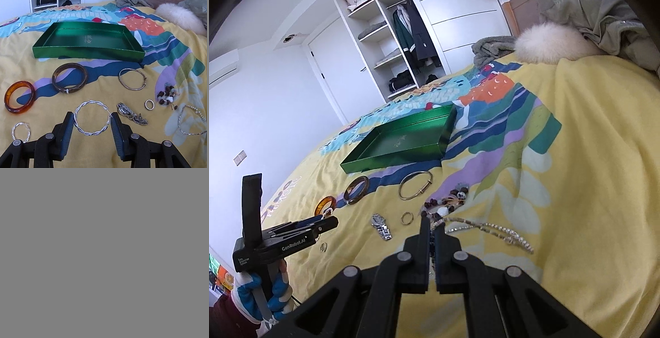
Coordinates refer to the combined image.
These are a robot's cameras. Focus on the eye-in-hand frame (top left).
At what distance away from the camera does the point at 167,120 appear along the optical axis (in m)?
0.186

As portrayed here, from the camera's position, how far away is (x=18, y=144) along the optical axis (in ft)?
0.181

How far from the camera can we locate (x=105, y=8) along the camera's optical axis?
81.4 cm

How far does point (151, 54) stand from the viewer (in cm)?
32.9

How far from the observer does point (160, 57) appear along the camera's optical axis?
1.076 feet

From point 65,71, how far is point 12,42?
318mm

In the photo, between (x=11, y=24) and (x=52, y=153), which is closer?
(x=52, y=153)

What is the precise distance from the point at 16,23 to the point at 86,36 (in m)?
0.559

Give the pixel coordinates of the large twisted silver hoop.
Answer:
[92,118]

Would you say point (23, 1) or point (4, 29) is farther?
point (23, 1)

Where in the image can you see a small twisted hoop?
(21, 132)

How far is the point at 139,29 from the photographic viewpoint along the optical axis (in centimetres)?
44.1

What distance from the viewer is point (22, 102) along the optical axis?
0.582ft

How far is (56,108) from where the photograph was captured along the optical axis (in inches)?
7.13

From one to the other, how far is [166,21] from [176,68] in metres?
0.311

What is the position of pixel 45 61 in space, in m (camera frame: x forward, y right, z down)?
(0.257, -0.147, -0.059)

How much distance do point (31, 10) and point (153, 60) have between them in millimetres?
1680

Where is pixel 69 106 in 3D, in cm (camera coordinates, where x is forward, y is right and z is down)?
(18.8, -5.8, 3.9)

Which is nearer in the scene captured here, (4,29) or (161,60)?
(161,60)
